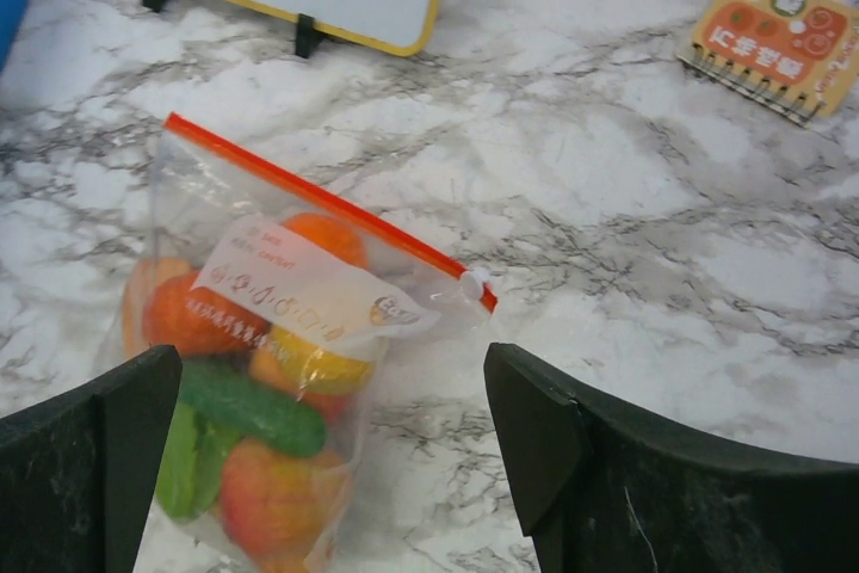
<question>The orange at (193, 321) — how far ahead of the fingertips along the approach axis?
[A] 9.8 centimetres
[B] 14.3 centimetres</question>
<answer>A</answer>
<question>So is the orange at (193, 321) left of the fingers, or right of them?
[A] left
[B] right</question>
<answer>A</answer>
